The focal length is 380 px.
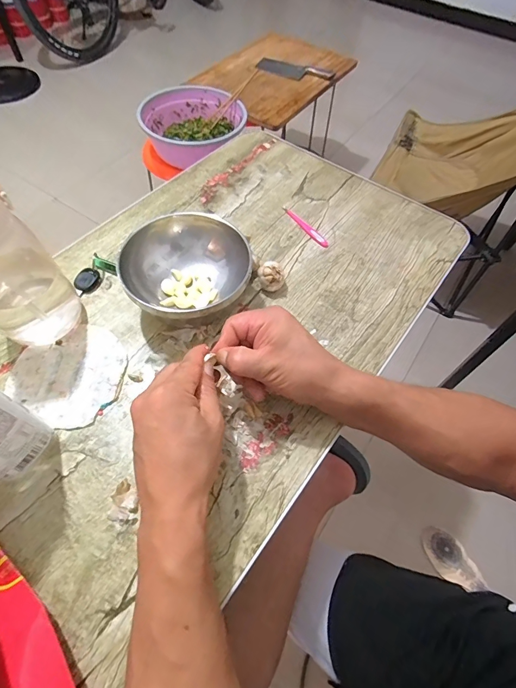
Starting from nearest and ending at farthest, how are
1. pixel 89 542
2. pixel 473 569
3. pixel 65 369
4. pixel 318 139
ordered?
pixel 89 542 → pixel 65 369 → pixel 473 569 → pixel 318 139

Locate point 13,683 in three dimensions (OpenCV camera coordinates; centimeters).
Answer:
(-16.0, 22.1, 24.5)

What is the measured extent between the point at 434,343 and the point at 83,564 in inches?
52.68

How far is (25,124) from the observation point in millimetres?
2072

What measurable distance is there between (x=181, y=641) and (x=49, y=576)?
0.479ft

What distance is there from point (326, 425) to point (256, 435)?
74 millimetres

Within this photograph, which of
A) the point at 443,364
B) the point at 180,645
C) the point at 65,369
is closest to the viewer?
the point at 180,645

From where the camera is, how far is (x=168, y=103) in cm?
115.5

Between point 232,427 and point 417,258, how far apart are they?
1.150 ft

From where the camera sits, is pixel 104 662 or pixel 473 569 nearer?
pixel 104 662

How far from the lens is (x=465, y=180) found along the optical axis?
1.346m

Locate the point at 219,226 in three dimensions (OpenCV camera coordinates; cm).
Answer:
(-4.6, -14.0, 44.7)

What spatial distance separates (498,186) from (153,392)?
3.624 feet

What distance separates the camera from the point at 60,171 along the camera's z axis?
1.919 meters

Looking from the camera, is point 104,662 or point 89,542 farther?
point 89,542

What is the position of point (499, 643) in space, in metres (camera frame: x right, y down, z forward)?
(0.261, 0.323, 0.407)

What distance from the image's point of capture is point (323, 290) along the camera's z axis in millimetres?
490

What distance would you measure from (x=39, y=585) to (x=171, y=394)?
0.200 m

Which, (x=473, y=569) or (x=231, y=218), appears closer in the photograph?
(x=231, y=218)

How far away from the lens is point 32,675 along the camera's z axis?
0.822 ft

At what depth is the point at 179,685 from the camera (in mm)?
233

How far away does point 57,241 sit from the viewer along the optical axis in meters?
1.486

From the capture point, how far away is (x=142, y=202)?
562 mm
